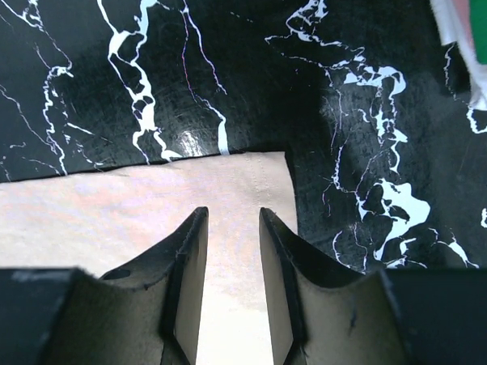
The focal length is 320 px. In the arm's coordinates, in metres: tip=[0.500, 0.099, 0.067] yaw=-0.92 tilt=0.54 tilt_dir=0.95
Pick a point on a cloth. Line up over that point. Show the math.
Cloth: pixel (90, 221)
Going straight down, the gripper lands at: (247, 176)
Offset right in the picture ≈ -0.118 m
Offset up in the picture ≈ -0.042 m
Picture right, in the arm's axes = (cos(yaw), sin(yaw)) = (cos(-0.92), sin(-0.92)) = (0.606, -0.796)
Picture up, in the arm's axes = (-sin(yaw), cos(yaw)) = (0.796, 0.606)
Move = offset right · picture right + offset up · picture up = -0.118 · (0.606, -0.796) + (-0.042) · (0.796, 0.606) = (-0.105, 0.068) m
New position = tip + move = (0.500, 0.099) + (-0.105, 0.068) = (0.395, 0.167) m
Distance to move = √((-0.105)² + 0.068²) = 0.125 m
Lined up to begin with (within 0.02 m)? 0.125 ≥ 0.02, so no
